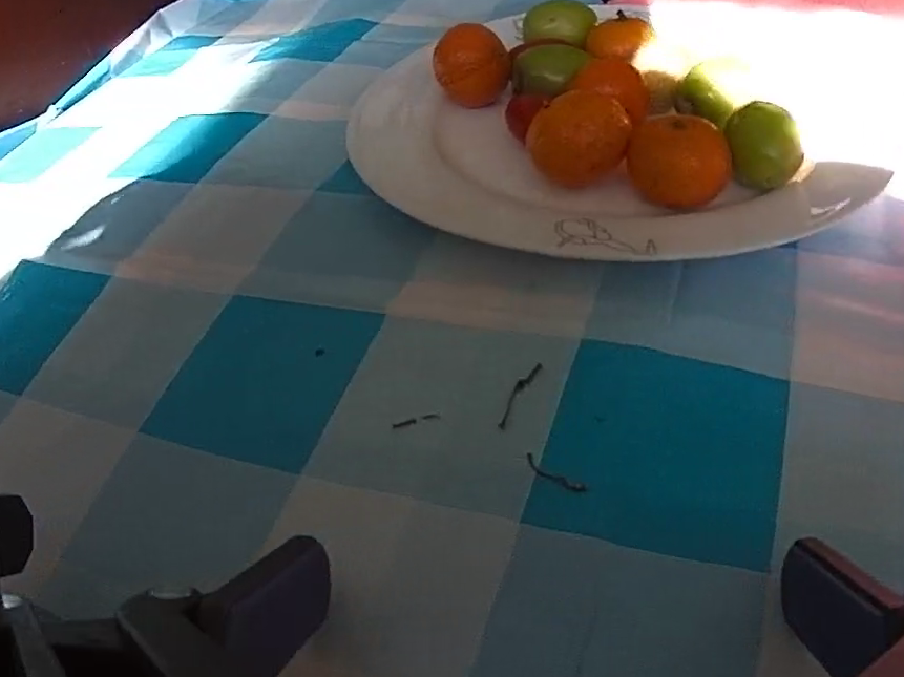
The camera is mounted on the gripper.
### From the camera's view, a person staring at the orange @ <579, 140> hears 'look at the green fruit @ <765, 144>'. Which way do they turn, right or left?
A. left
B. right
B

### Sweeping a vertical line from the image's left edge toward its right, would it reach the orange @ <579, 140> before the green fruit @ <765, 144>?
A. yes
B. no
A

